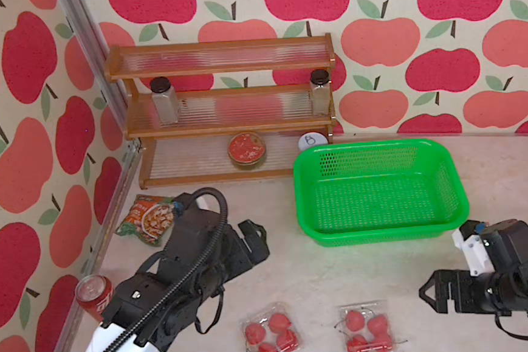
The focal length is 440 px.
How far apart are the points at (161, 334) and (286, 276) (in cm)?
49.0
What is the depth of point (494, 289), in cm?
64.5
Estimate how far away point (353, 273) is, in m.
0.97
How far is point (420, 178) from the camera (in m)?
1.13
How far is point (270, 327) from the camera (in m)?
0.88
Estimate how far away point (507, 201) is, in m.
1.10
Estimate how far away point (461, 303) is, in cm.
67.5
